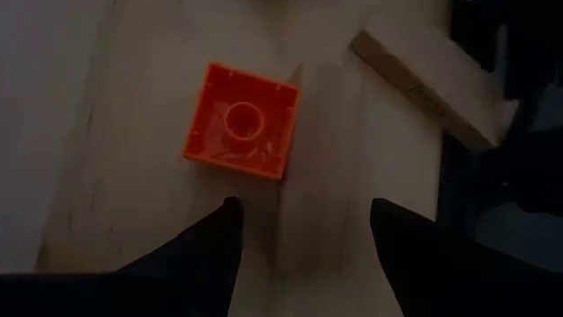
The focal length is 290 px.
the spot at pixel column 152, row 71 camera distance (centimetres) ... 11.3
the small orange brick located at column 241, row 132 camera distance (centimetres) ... 9.8
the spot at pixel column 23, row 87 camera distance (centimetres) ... 10.4
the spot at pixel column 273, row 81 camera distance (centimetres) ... 9.5
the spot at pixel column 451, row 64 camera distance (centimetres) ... 12.2
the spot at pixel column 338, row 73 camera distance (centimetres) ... 12.4
